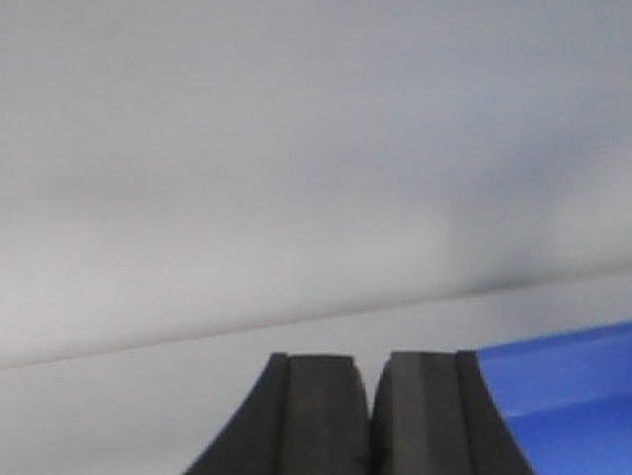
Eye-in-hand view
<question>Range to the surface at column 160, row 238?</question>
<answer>521 millimetres</answer>
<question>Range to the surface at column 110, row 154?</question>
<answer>499 millimetres</answer>
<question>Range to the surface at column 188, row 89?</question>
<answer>496 millimetres</answer>
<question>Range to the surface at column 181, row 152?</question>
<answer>507 millimetres</answer>
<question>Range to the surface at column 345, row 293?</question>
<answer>557 millimetres</answer>
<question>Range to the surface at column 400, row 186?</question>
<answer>542 millimetres</answer>
